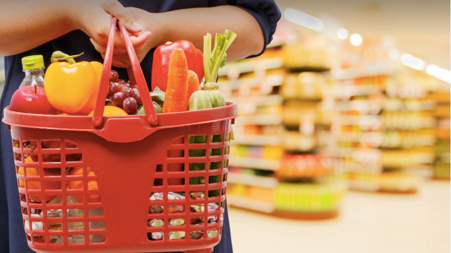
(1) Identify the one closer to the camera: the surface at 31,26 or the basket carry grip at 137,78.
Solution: The basket carry grip at 137,78.
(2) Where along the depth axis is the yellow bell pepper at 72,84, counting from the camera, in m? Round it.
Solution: 1.05 m.
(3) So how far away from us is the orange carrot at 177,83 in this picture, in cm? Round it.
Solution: 106 cm.
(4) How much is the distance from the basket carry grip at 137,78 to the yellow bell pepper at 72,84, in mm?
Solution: 139 mm.
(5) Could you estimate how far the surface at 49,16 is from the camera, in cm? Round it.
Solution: 118 cm.
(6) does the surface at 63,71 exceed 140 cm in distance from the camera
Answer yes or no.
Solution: No.
